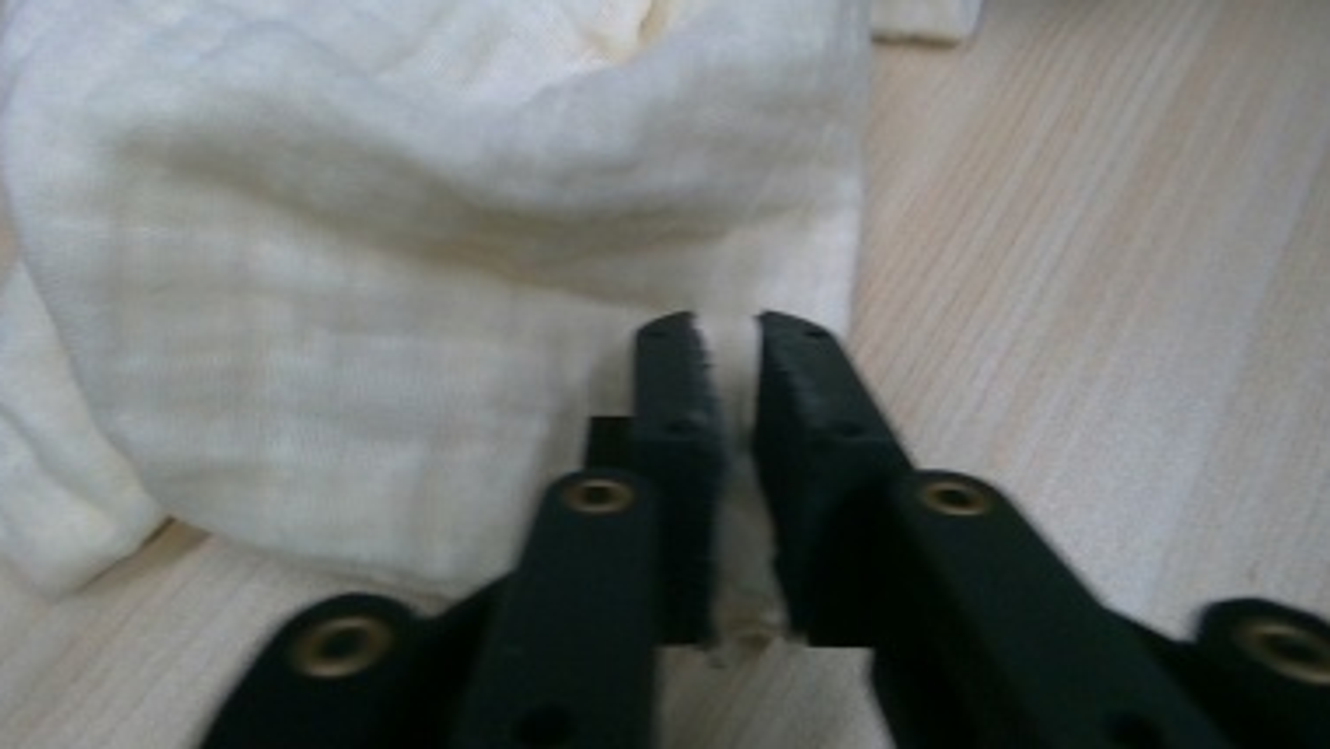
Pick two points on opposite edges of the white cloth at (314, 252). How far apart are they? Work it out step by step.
Actual size ≈ 9.8 cm
Opposite edges: (22, 252), (852, 252)
Apparent size = 852 - 22 = 830 px
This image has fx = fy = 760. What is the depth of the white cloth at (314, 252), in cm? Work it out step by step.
Depth = focal length * actual size / apparent size = 760 * 9.8 / 830 = 9.0 cm
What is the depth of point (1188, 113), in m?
0.143
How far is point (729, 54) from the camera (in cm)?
9.1
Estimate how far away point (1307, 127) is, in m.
0.142
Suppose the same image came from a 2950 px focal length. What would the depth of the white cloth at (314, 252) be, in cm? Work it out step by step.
Depth = focal length * actual size / apparent size = 2950 * 9.8 / 830 = 34.8 cm
